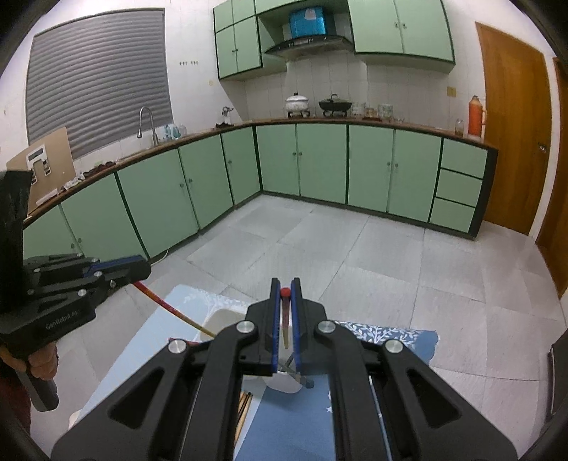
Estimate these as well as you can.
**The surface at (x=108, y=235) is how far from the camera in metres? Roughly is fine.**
1.1 m

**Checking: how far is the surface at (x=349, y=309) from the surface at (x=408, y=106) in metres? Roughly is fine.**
1.8 m

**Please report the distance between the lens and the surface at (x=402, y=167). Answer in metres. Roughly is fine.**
1.4 m

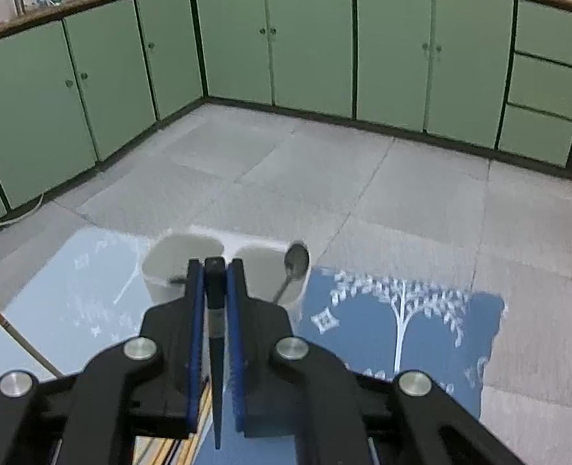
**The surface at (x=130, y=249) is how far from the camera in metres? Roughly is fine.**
0.6 m

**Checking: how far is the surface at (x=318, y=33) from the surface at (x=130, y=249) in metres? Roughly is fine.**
1.6 m

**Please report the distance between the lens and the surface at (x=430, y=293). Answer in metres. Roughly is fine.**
0.5 m

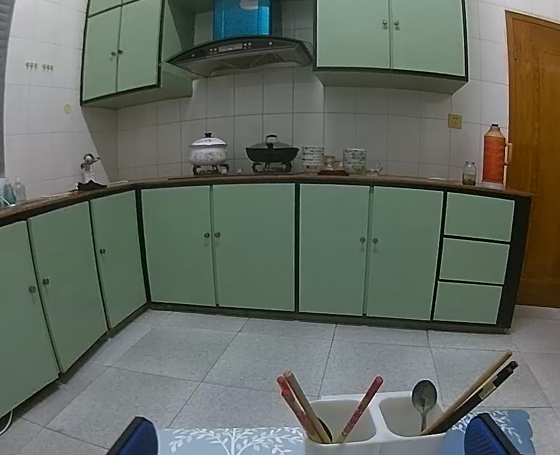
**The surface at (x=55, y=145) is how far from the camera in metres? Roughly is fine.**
2.1 m

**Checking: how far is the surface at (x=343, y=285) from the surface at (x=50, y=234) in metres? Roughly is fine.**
1.5 m

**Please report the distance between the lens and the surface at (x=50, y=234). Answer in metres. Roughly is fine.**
1.4 m

